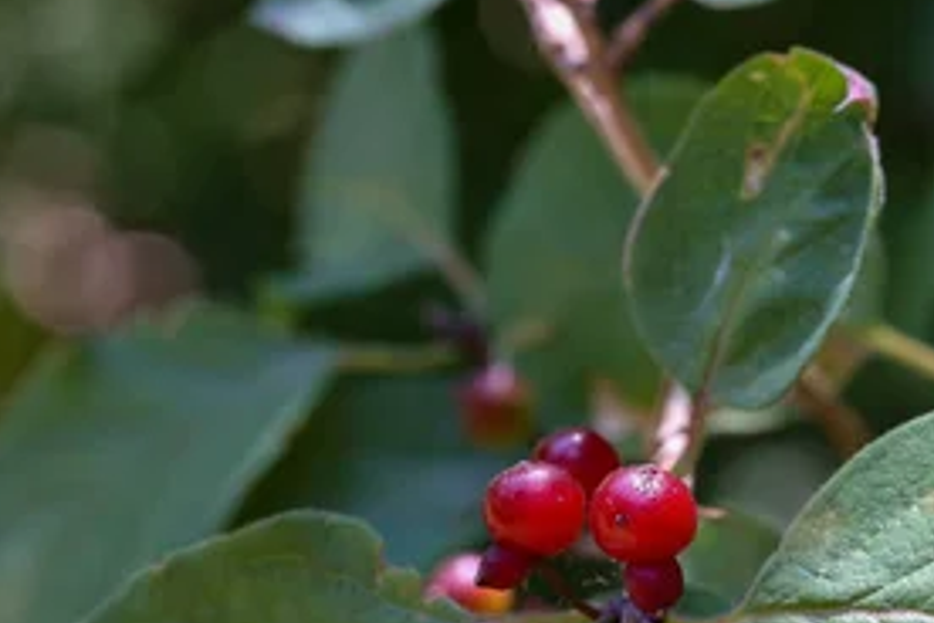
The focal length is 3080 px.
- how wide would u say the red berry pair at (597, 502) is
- around 0.016 m
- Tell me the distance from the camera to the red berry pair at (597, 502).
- around 0.225 m
